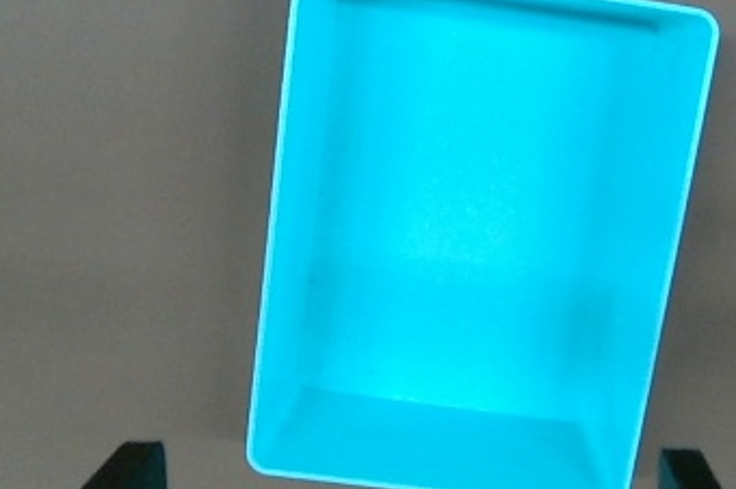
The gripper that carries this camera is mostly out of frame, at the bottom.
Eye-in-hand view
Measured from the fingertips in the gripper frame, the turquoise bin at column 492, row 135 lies 0.027 metres right, 0.030 metres up and 0.414 metres forward.
